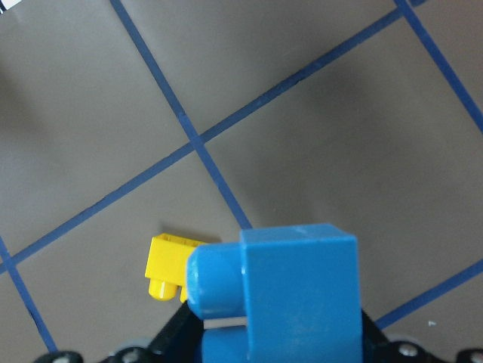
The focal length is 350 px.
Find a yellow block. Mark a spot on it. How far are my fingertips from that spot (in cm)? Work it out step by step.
Where the fingertips would meet: at (270, 308), depth: about 16.0 cm
Yellow block: at (170, 251), depth: about 32.2 cm
Ahead = object depth - fingertip depth = 32.2 - 16.0 = 16.2 cm
Right of the fingertips: about -8.0 cm
Down from the fingertips: about 0.5 cm
Distance = sqrt(ahead^2 + right^2 + down^2) = sqrt(16.2^2 + (-8.0)^2 + 0.5^2) = 18.1 cm
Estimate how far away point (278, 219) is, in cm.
34.4
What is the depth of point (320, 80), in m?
0.345
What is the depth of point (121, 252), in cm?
36.0
